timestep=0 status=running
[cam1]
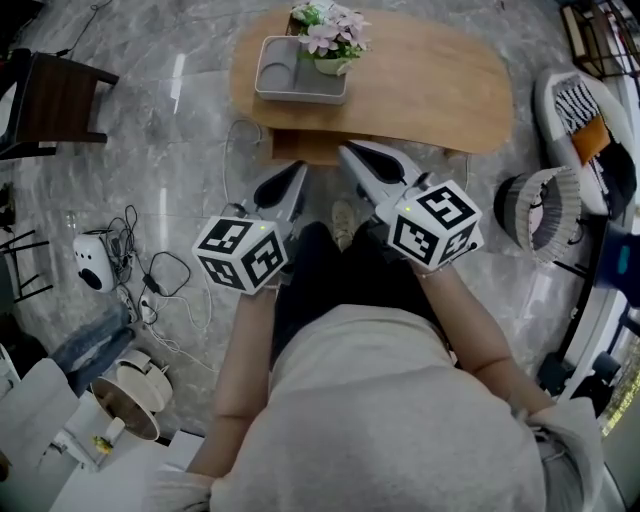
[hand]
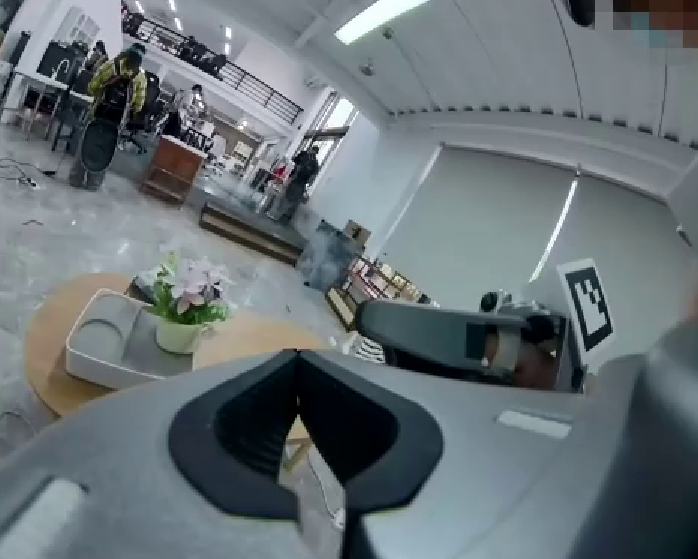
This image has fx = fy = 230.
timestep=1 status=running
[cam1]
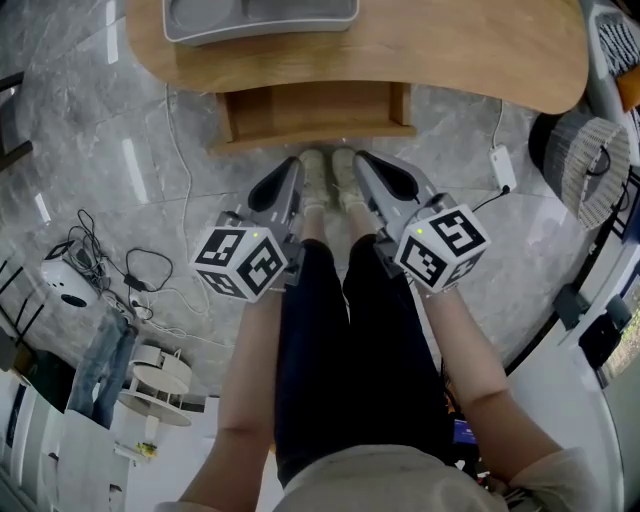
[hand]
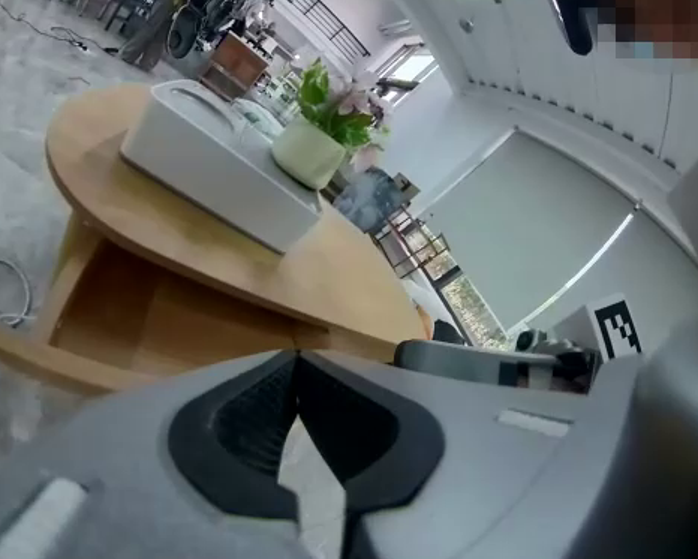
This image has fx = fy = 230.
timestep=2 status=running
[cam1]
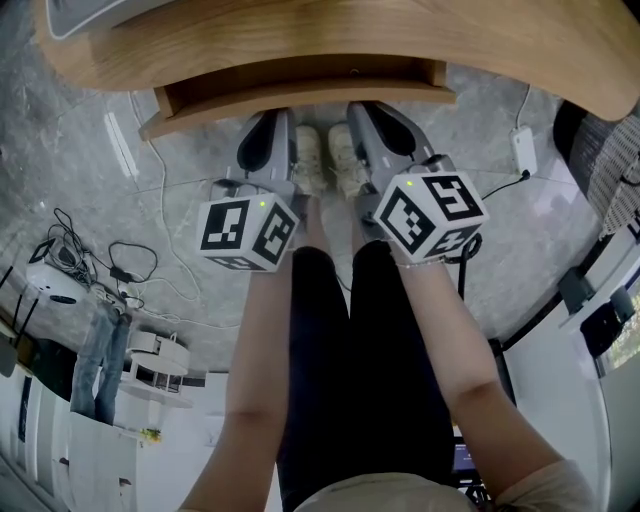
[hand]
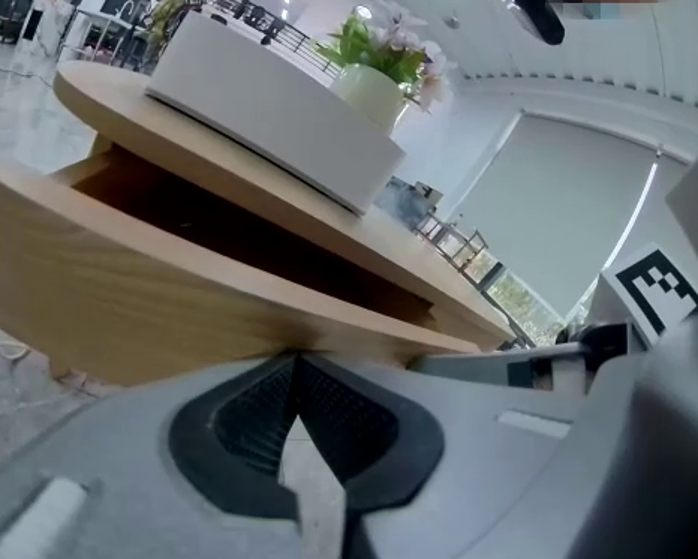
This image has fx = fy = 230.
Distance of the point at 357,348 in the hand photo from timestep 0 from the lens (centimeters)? 184
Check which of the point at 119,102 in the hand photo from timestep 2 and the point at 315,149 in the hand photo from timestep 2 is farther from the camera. point at 315,149 in the hand photo from timestep 2
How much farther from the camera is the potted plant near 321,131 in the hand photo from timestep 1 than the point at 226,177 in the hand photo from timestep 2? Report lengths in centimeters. 17
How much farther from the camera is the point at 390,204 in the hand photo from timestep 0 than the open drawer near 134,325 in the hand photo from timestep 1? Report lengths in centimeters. 289
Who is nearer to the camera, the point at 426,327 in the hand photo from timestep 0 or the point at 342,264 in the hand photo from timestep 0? point at 426,327 in the hand photo from timestep 0
